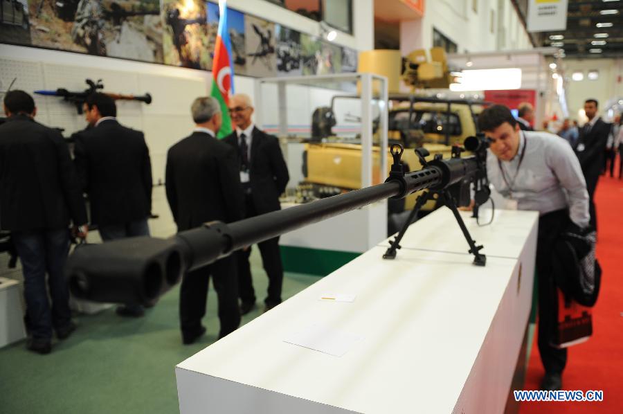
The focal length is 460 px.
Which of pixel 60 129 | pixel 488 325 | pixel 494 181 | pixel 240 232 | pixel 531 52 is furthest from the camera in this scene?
pixel 531 52

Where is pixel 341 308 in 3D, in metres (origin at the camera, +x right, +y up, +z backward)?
(0.09, -0.31, -1.43)

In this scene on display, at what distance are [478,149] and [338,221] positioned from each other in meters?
2.31

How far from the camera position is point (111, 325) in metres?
3.72

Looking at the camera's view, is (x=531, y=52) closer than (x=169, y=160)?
No

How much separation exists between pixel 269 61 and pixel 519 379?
19.8ft

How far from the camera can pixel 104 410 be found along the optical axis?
255 centimetres

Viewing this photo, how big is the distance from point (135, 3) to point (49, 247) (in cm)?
290

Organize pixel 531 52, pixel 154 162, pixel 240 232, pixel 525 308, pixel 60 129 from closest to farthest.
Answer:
1. pixel 240 232
2. pixel 525 308
3. pixel 60 129
4. pixel 154 162
5. pixel 531 52

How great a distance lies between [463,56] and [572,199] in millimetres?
9113

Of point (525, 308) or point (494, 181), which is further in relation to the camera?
point (494, 181)

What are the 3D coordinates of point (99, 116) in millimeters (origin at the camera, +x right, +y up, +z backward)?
(-1687, 718, -3682)

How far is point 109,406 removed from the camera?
102 inches

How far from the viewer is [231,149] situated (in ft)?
9.55

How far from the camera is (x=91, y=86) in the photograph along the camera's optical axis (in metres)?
4.16

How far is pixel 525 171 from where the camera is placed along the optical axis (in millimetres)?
2678

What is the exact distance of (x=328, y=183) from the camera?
182 inches

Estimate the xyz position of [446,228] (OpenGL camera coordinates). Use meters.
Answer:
(0.74, -0.12, -2.55)

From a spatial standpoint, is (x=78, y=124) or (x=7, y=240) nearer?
(x=7, y=240)

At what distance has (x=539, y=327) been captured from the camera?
9.18ft

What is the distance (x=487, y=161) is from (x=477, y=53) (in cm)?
898

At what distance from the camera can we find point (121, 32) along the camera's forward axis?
478 cm

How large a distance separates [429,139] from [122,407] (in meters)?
4.67
